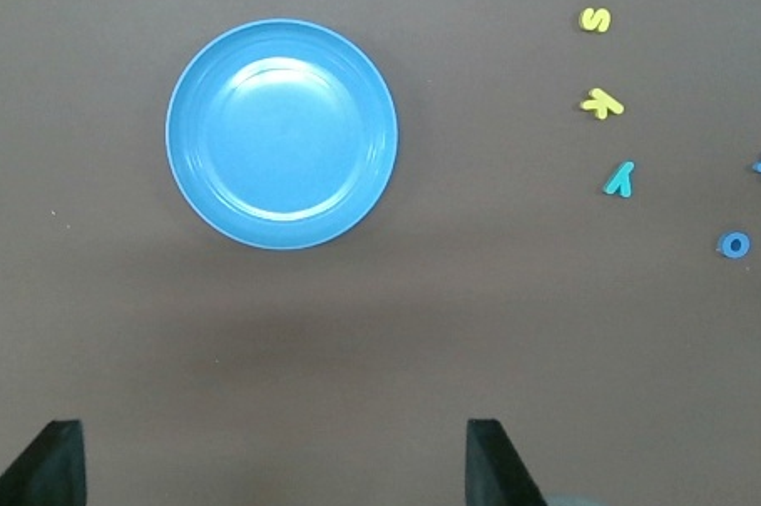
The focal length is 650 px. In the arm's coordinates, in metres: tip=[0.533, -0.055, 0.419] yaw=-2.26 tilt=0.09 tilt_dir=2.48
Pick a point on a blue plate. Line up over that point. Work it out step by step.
Blue plate: at (281, 139)
Where the gripper would land: (305, 176)
Error right in the picture ≈ -0.020 m
Error up in the picture ≈ 0.034 m
Picture right, in the arm's axes = (cos(yaw), sin(yaw)) = (cos(-2.26), sin(-2.26)) = (-0.636, -0.772)
Picture up, in the arm's axes = (-sin(yaw), cos(yaw)) = (0.772, -0.636)
Move = error right × picture right + error up × picture up = -0.020 × (-0.636, -0.772) + 0.034 × (0.772, -0.636) = (0.039, -0.006) m
New position = tip + move = (0.533, -0.055) + (0.039, -0.006) = (0.572, -0.061) m
Distance to move = √(0.039² + (-0.006)²) = 0.039 m
Lined up before moving (within 0.02 m)? 0.039 ≥ 0.02, so no
